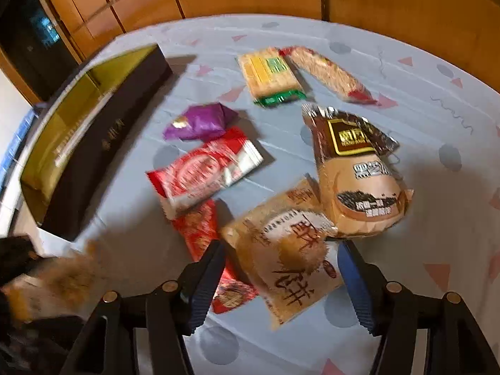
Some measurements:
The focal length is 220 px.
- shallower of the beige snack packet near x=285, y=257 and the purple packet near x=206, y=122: The beige snack packet.
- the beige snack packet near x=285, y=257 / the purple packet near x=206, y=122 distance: 5 inches.
